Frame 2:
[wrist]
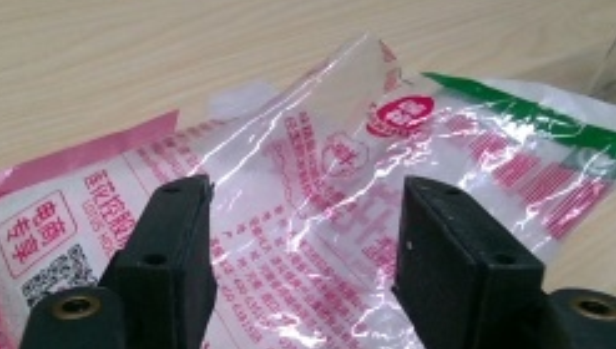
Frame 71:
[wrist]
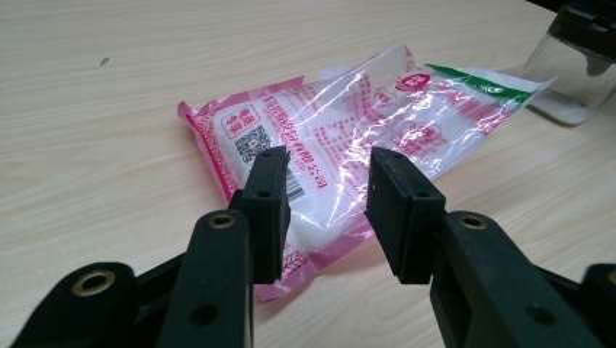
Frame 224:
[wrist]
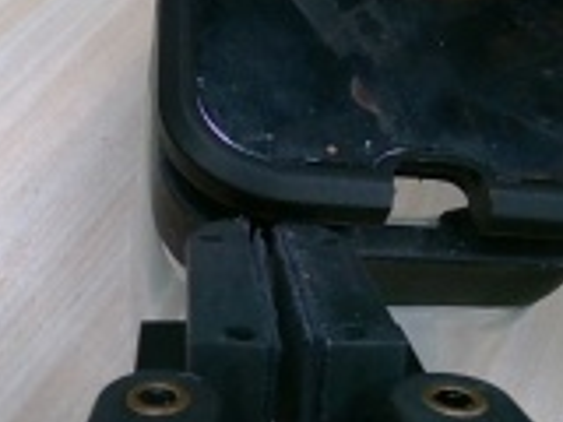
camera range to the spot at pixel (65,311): 7.2 in
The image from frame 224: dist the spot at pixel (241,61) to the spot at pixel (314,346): 2.2 in
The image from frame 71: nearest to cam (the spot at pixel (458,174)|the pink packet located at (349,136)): the pink packet located at (349,136)
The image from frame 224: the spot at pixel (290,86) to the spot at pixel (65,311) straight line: 3.6 in
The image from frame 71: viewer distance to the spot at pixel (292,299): 6.5 in
